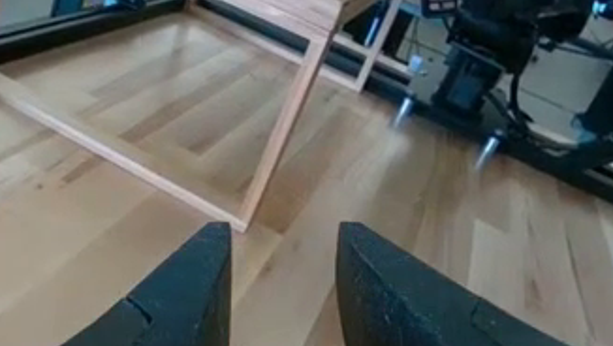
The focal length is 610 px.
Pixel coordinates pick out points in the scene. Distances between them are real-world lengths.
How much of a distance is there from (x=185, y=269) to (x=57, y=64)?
0.503 metres

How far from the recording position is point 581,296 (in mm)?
521

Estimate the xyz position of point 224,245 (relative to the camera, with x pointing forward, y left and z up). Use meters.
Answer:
(0.094, 0.013, -0.011)

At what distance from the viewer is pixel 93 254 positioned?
343 millimetres

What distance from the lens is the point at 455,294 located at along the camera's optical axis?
80mm

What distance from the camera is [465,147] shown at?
0.728m

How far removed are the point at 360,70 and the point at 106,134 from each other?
40.7 centimetres

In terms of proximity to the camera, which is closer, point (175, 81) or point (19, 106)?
point (19, 106)

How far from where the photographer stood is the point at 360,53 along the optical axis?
0.806 metres

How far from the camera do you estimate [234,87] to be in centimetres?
62.7

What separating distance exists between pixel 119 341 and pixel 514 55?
2.316 feet

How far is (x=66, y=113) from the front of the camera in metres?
0.446

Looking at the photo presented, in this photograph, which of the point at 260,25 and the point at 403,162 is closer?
the point at 403,162

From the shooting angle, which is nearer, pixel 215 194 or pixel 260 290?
pixel 260 290

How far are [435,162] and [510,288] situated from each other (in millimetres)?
193

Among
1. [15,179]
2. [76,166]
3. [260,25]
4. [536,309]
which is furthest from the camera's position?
[260,25]

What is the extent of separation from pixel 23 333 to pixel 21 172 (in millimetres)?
136

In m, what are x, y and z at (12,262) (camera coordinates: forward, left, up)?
(0.313, 0.158, -0.048)

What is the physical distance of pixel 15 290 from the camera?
29.9 cm

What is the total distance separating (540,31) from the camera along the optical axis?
68.5 cm

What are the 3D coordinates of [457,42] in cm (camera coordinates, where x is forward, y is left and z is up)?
(72.4, -17.3, 15.2)

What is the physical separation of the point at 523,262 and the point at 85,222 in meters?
0.361

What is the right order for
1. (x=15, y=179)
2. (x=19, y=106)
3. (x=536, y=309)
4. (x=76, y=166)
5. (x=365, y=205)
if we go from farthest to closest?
(x=365, y=205), (x=536, y=309), (x=19, y=106), (x=76, y=166), (x=15, y=179)
